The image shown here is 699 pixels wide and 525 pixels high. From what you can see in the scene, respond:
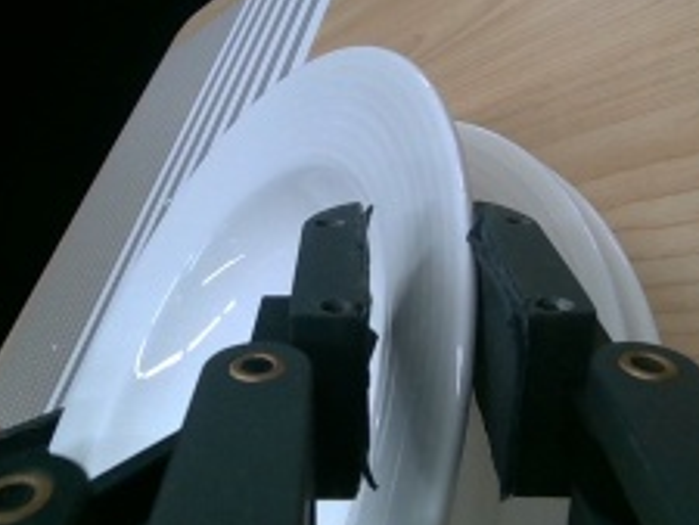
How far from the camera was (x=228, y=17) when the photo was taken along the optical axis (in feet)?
1.933

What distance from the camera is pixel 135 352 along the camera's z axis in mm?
236

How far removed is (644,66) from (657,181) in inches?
1.77

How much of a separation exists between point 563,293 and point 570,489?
22mm

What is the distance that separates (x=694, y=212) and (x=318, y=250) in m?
0.117

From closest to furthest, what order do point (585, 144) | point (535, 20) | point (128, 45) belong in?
point (585, 144) → point (535, 20) → point (128, 45)

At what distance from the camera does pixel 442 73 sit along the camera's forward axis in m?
0.281

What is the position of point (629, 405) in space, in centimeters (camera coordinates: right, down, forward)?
(2.7, 1.4, 6.4)

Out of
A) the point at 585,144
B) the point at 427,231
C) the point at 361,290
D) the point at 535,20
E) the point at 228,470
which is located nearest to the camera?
the point at 228,470

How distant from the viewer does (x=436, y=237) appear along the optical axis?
9.9 cm

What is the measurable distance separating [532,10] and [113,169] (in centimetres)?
46.5

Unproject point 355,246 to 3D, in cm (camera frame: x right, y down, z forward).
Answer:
(0.1, -0.2, 9.3)

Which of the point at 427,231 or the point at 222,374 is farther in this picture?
the point at 427,231

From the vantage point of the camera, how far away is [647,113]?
0.629ft

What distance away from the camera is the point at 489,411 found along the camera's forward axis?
0.084 m

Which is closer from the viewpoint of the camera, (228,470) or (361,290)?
(228,470)

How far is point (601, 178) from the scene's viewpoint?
7.58 inches

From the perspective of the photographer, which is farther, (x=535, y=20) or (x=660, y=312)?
(x=535, y=20)

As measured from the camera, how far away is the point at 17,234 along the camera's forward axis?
120.2cm

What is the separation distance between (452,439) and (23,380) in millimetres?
491

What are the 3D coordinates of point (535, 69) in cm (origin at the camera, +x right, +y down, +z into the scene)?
(6.7, -6.9, 23.7)

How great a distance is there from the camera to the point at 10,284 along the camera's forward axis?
120.4 centimetres

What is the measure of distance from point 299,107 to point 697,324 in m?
0.111
